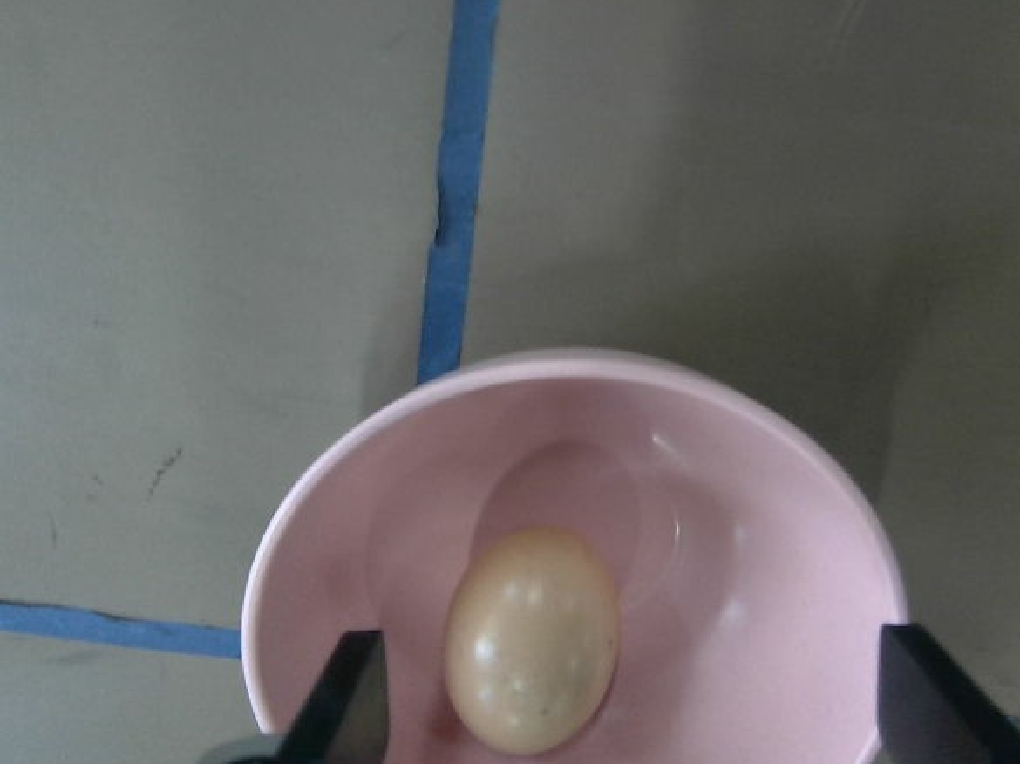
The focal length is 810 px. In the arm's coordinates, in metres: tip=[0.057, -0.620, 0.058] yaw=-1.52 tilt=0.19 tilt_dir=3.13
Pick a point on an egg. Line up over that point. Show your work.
Egg: pixel (532, 639)
Going straight down, the gripper lands at: (612, 518)
Gap right in the image ≈ -0.020 m
Gap up in the image ≈ -0.019 m
Image right, in the arm's axes = (cos(yaw), sin(yaw)) = (cos(-1.52), sin(-1.52)) = (0.051, -0.999)
Image up, in the arm's axes = (-sin(yaw), cos(yaw)) = (0.999, 0.051)
Move = gap right × image right + gap up × image up = -0.020 × (0.051, -0.999) + (-0.019) × (0.999, 0.051) = (-0.020, 0.019) m
Goal = tip + move = (0.057, -0.620) + (-0.020, 0.019) = (0.037, -0.601) m
Distance to move = √((-0.020)² + 0.019²) = 0.028 m
Already lined up (within 0.02 m)? 0.028 ≥ 0.02, so no
